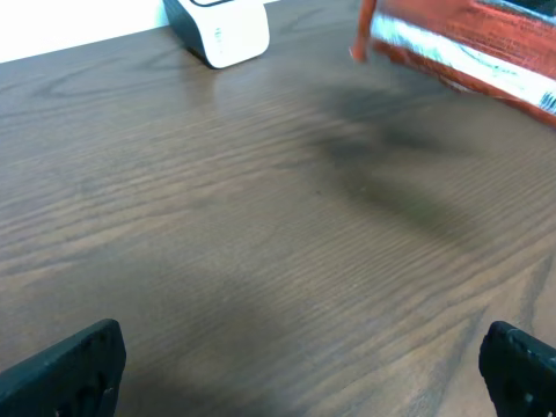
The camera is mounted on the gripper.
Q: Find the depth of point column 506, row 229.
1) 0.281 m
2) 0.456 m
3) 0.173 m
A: 1
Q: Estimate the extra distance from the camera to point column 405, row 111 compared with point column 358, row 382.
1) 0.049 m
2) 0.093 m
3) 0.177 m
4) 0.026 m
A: 3
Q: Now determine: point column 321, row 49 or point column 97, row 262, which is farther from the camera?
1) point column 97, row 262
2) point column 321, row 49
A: 2
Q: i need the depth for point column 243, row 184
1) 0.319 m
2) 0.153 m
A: 1
